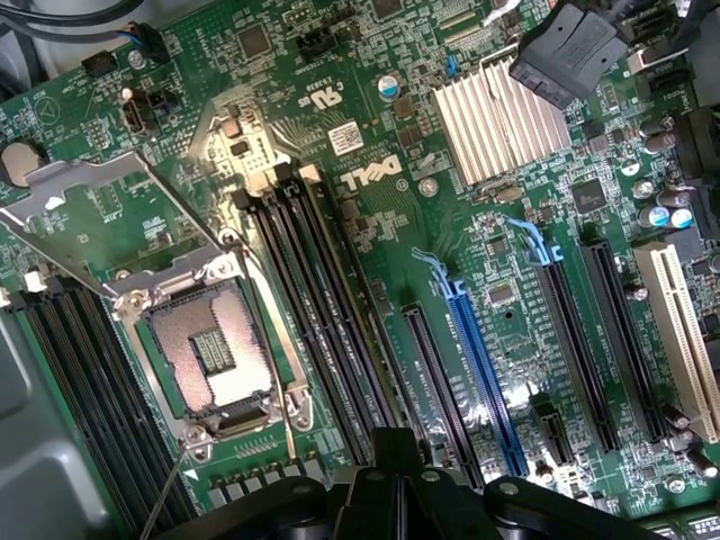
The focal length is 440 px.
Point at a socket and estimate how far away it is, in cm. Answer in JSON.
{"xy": [214, 348], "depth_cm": 21.3}
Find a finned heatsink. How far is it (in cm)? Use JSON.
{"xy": [496, 118], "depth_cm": 17.7}
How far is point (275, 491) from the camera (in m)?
0.097
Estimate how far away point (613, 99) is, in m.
0.180
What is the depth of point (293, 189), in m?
0.187
